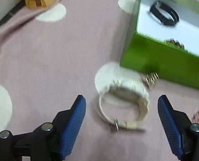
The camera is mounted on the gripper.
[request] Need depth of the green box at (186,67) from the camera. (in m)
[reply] Around 0.194 metres.
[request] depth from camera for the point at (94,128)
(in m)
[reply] Around 0.184 metres.
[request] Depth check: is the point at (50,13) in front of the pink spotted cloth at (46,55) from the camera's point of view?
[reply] No.
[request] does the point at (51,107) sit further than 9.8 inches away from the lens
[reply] No.
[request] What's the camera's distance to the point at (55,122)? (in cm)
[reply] Around 8.9 centimetres.
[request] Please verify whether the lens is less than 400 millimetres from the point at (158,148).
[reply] Yes.
